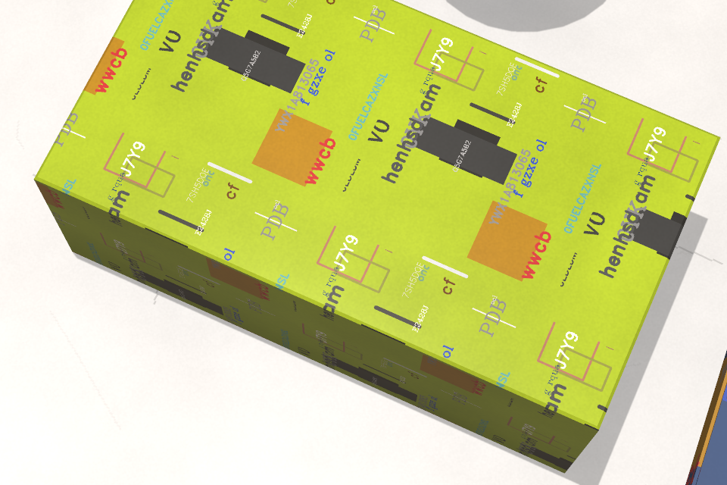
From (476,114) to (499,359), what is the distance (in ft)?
0.219

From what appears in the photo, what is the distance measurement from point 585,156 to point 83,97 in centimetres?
13.3

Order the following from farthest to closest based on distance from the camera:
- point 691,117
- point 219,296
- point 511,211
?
point 691,117 > point 219,296 > point 511,211

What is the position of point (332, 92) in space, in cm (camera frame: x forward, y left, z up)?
(42.8, 0.8, 4.0)

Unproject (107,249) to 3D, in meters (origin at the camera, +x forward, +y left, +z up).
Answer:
(0.458, 0.073, -0.002)

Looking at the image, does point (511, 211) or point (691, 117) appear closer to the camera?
point (511, 211)

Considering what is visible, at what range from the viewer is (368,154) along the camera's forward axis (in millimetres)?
423

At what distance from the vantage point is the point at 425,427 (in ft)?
1.532

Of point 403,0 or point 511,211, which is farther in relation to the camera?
point 403,0

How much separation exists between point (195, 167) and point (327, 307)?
2.03 inches

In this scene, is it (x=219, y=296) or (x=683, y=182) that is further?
(x=219, y=296)

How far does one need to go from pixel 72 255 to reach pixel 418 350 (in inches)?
5.01

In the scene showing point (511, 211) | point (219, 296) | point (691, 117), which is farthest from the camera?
point (691, 117)

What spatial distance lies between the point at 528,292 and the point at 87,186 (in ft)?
0.386

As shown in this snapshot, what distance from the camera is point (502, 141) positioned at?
0.424 metres

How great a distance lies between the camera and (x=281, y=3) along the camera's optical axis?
43.6cm

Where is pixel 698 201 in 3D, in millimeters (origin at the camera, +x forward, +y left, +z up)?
(489, -102, 13)

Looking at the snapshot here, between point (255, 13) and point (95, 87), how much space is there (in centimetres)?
4.7

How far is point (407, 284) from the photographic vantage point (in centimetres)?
41.2

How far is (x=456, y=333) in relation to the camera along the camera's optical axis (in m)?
0.408

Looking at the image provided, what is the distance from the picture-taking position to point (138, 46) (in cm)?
43.1

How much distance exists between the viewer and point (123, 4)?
0.507 meters

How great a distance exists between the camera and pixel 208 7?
1.427 ft
